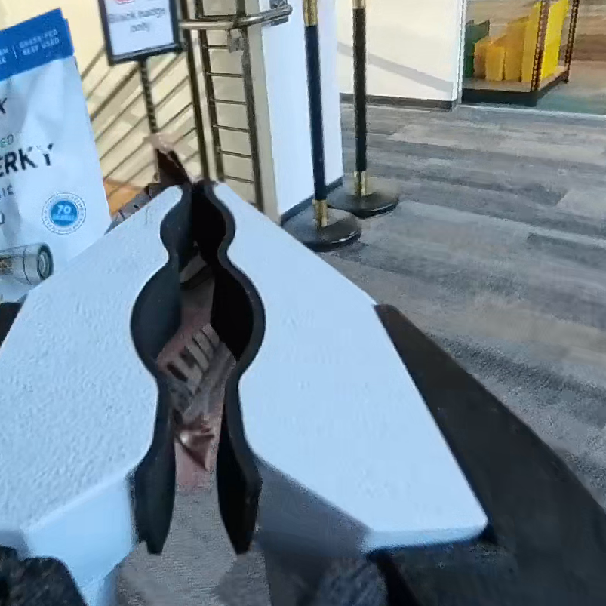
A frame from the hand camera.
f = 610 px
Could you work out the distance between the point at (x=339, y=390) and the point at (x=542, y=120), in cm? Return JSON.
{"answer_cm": 380.2}

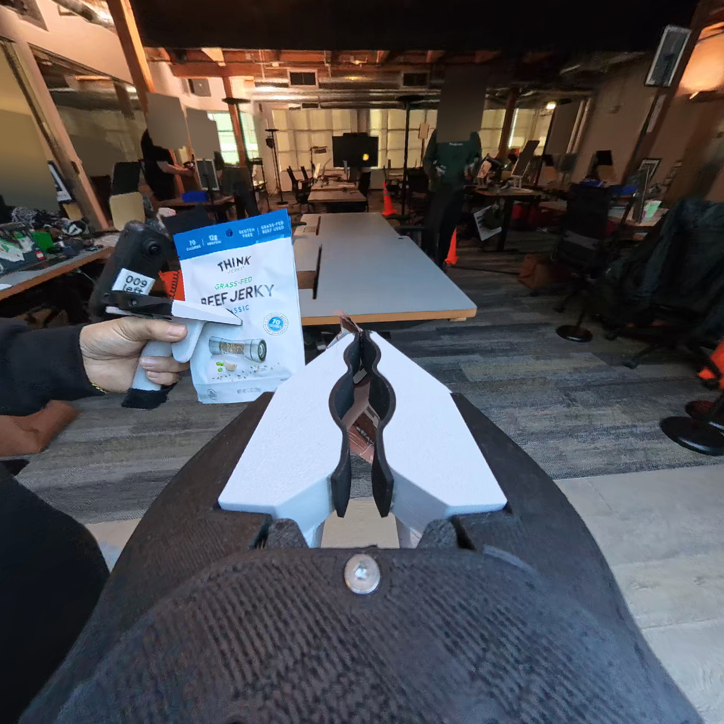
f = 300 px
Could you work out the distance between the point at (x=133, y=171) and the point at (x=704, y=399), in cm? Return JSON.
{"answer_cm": 401.1}

